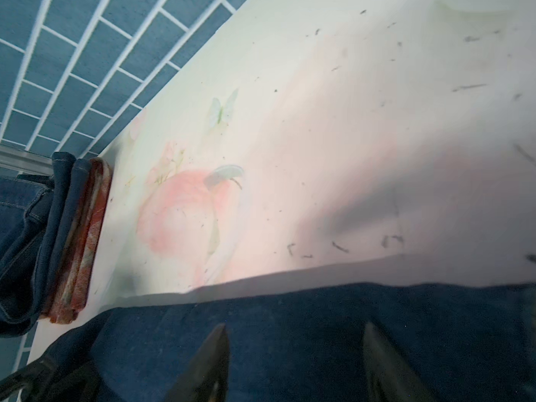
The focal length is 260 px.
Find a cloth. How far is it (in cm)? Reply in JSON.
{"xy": [66, 303], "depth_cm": 32.7}
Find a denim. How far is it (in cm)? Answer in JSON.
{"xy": [28, 217], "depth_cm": 35.0}
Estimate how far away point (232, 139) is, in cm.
21.3
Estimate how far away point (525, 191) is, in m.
0.088
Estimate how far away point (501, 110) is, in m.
0.098
